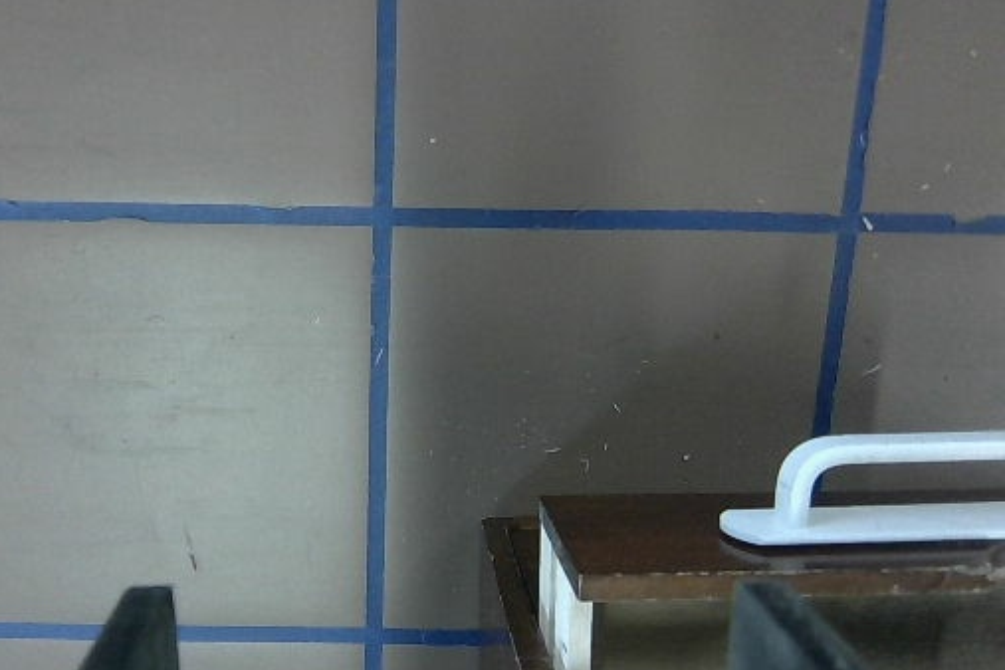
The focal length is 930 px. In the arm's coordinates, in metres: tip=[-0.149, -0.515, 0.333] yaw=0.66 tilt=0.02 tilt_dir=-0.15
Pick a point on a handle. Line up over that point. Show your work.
Handle: pixel (817, 454)
Spot straight below the gripper: (413, 301)
Offset right in the image: about 0.142 m
Offset up in the image: about -0.034 m
Image right, in the arm's axes = (cos(yaw), sin(yaw)) = (cos(0.66), sin(0.66)) = (0.790, 0.613)
Image up, in the arm's axes = (-sin(yaw), cos(yaw)) = (-0.613, 0.790)
Move = offset right * image right + offset up * image up = 0.142 * (0.790, 0.613) + (-0.034) * (-0.613, 0.790) = (0.133, 0.060) m
Goal = tip + move = (-0.149, -0.515) + (0.133, 0.060) = (-0.016, -0.455) m
Length of the move = sqrt(0.133^2 + 0.060^2) = 0.146 m
Lined up before moving (within 0.02 m)? 0.146 >= 0.02, so no
